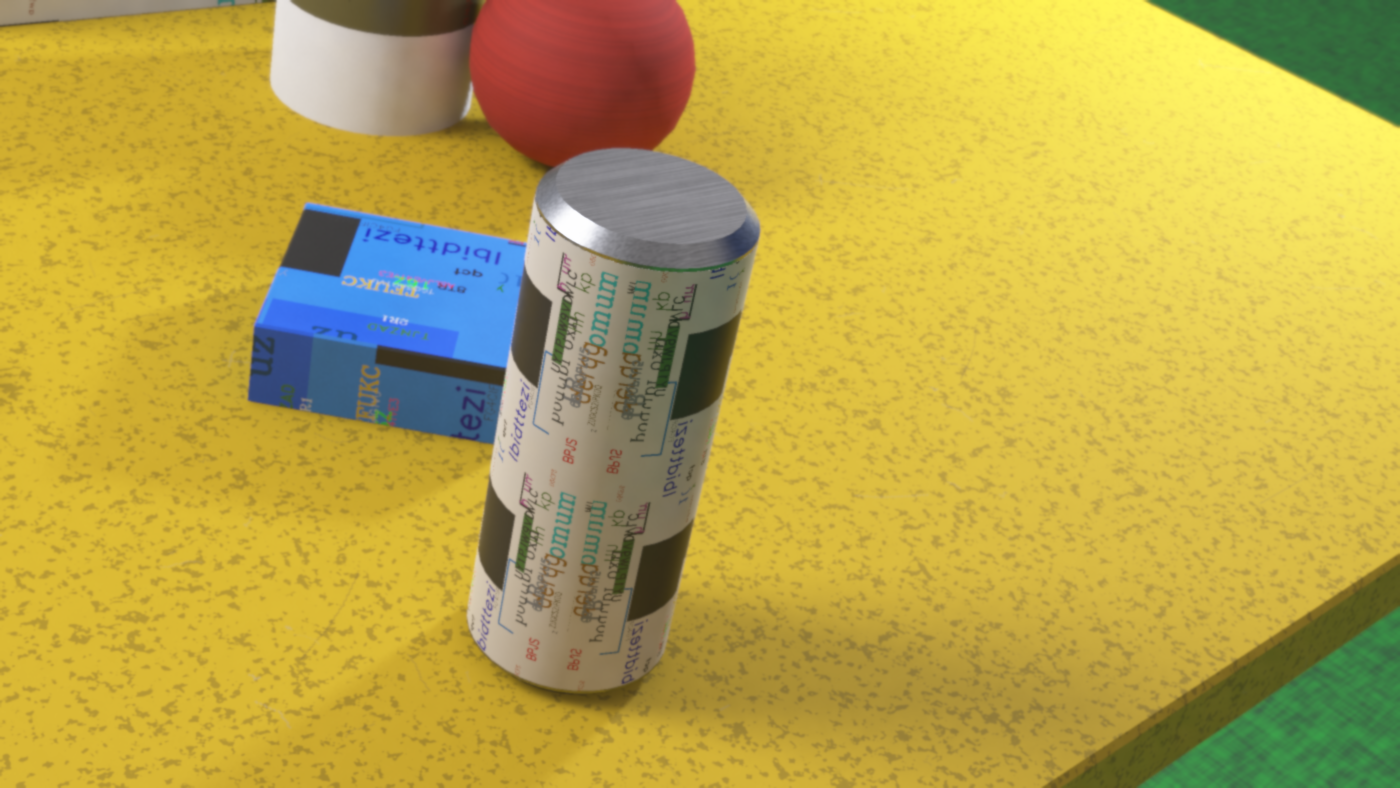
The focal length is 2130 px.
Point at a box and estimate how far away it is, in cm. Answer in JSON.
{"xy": [389, 324], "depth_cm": 62.6}
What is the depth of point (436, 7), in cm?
76.4
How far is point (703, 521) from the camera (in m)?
0.620
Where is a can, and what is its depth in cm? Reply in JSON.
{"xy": [608, 415], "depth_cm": 49.5}
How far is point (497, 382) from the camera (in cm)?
62.0
